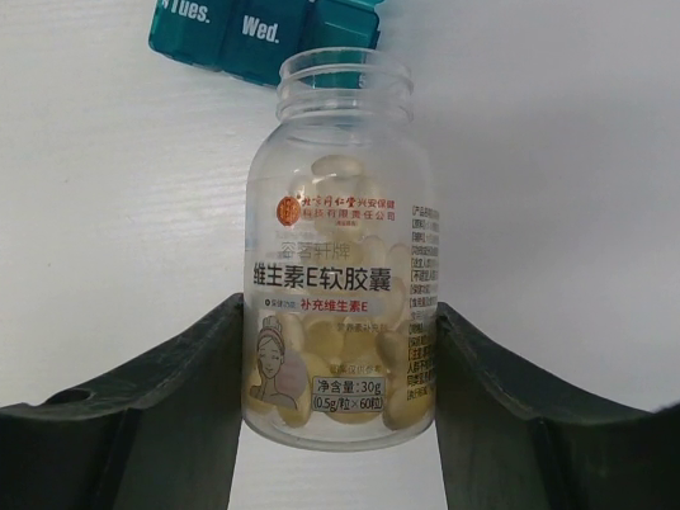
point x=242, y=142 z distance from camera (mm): 221
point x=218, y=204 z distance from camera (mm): 226
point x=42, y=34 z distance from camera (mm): 218
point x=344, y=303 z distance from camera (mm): 107
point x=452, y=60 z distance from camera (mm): 213
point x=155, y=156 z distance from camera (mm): 224
